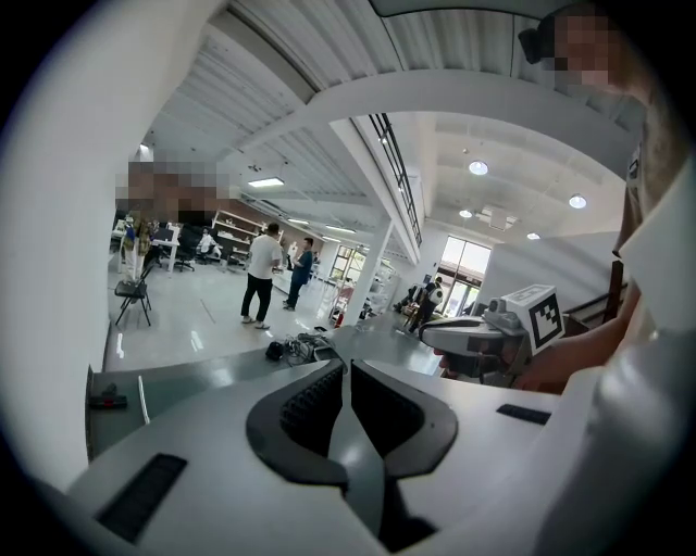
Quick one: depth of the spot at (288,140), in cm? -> About 192.8 centimeters
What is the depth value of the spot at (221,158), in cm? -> About 256.2 centimeters
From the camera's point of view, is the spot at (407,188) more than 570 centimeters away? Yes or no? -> No
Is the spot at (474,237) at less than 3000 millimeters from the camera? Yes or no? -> No
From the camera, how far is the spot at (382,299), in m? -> About 4.881 meters
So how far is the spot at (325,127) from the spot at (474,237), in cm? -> About 790.7 centimeters
